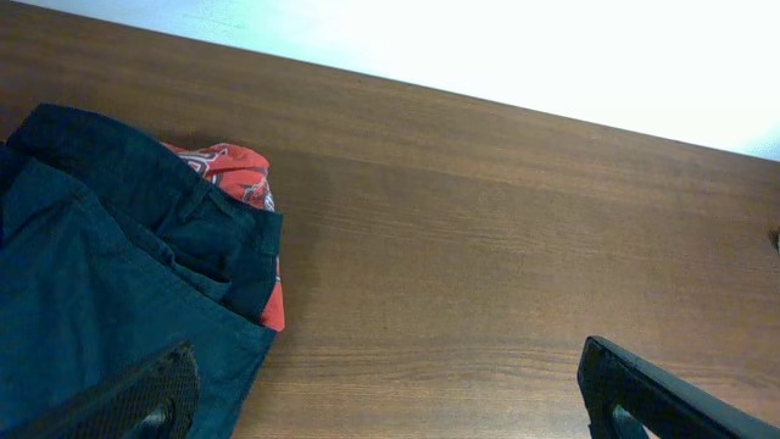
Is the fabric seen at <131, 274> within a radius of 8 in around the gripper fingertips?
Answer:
nope
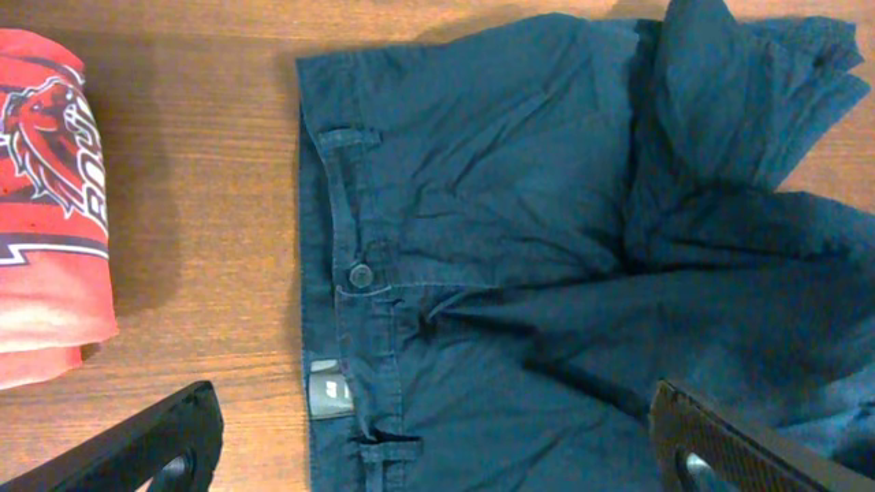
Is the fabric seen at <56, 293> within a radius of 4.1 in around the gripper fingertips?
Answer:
nope
